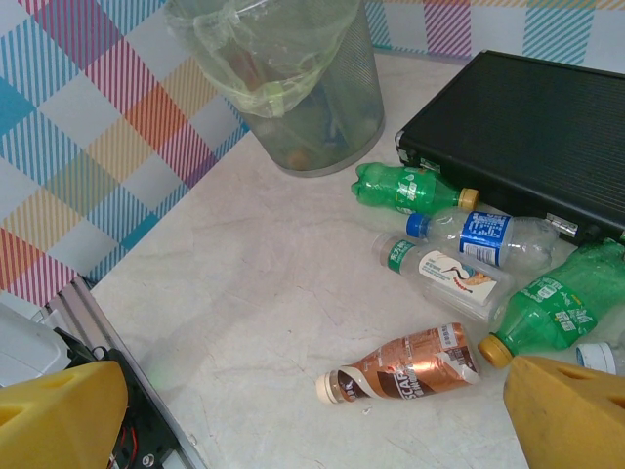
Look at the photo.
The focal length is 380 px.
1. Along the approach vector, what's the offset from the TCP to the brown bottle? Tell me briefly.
20 cm.
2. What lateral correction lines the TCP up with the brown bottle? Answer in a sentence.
That's 9 cm right.
